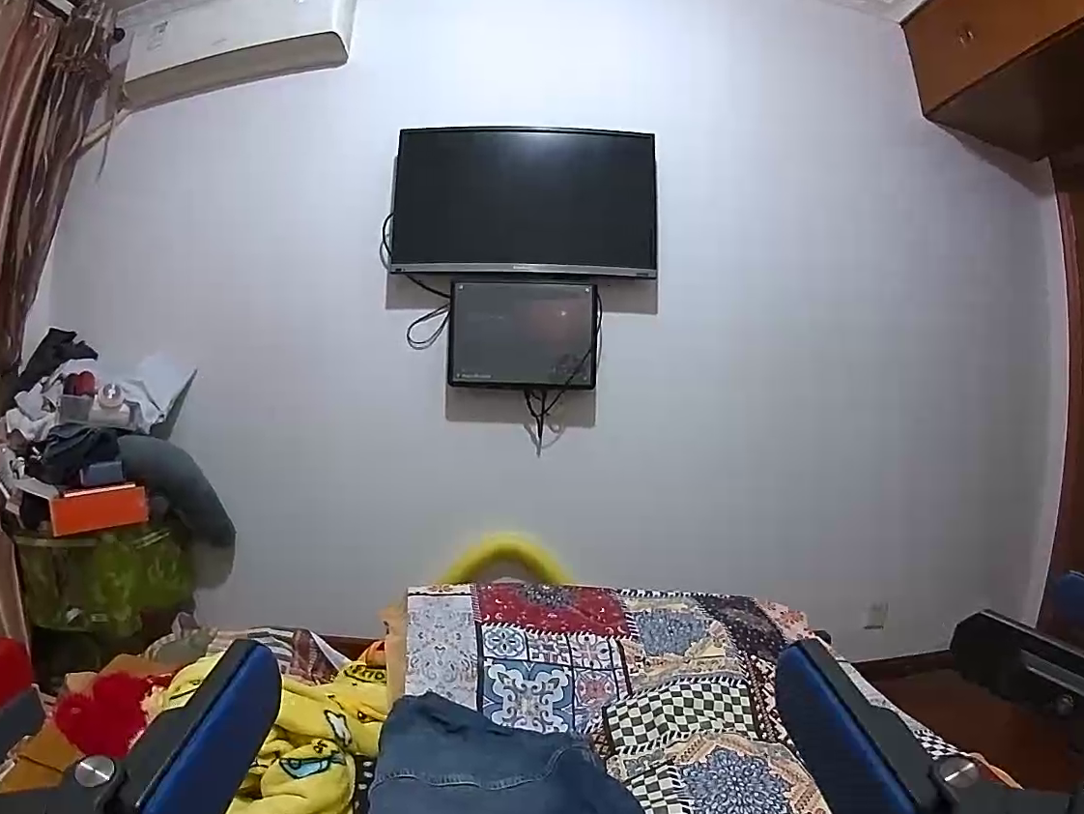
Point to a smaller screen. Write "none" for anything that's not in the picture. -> column 523, row 334
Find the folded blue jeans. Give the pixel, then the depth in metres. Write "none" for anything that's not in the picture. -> column 503, row 797, 0.5m
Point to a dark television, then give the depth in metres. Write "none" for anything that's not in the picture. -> column 525, row 204, 1.5m
